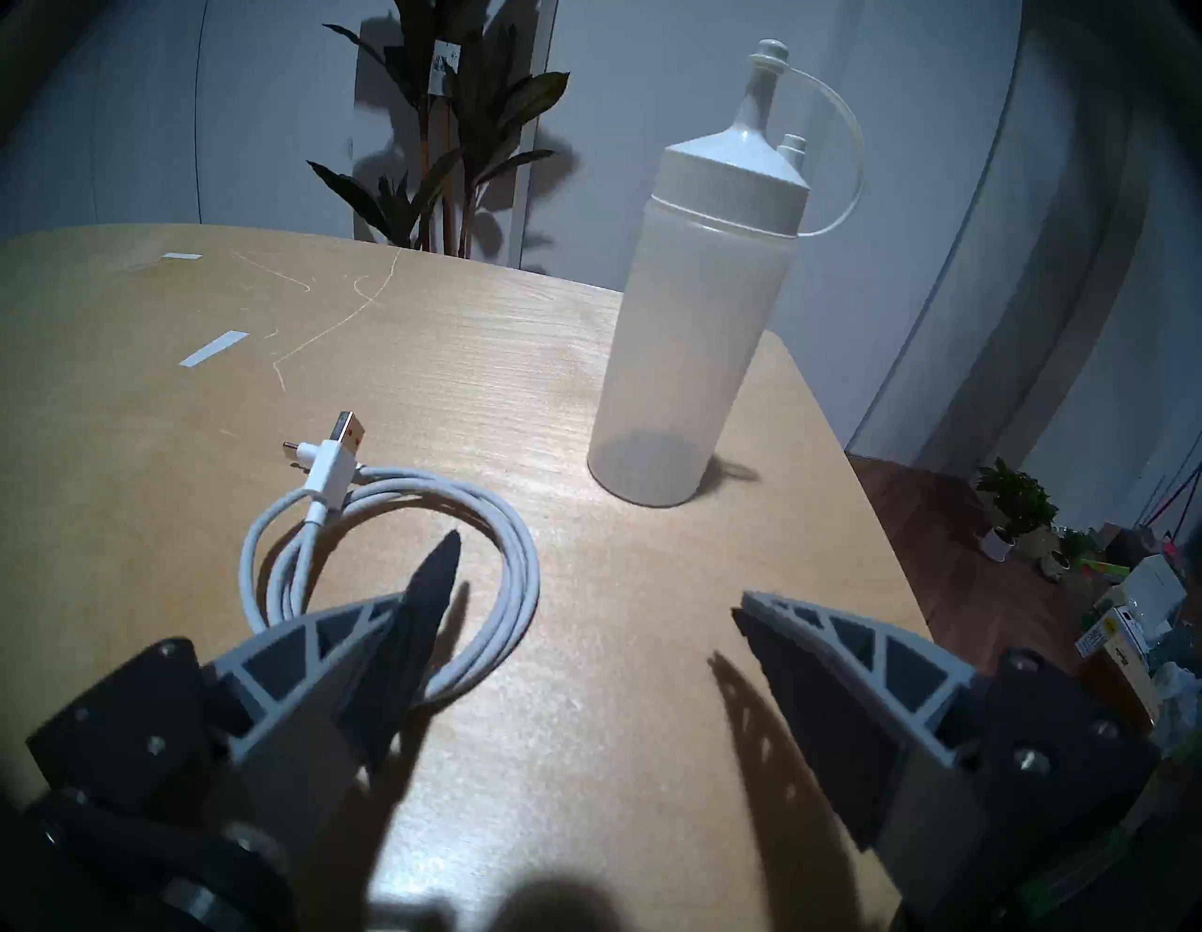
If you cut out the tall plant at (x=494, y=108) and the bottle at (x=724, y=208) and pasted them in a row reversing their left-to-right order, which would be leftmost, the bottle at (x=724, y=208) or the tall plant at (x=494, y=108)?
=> the bottle
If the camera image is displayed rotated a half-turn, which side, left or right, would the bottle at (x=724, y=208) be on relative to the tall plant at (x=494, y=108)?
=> left
